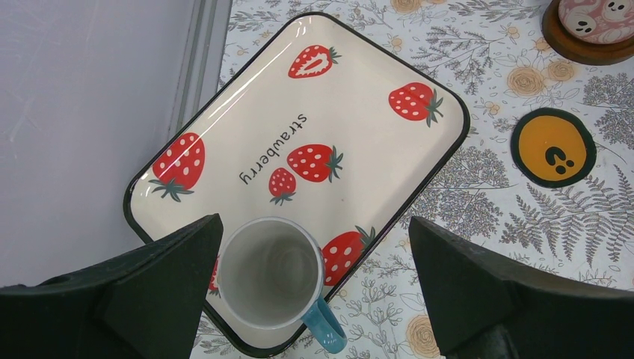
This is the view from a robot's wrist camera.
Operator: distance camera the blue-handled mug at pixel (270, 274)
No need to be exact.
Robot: 33 cm
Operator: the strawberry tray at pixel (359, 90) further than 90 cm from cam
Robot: no
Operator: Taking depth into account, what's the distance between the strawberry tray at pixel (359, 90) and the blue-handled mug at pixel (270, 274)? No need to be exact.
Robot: 24 cm
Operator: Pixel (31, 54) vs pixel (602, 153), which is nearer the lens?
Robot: pixel (31, 54)
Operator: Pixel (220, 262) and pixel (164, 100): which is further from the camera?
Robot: pixel (164, 100)
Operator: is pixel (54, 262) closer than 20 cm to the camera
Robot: no
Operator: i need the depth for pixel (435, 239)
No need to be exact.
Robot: 12 cm
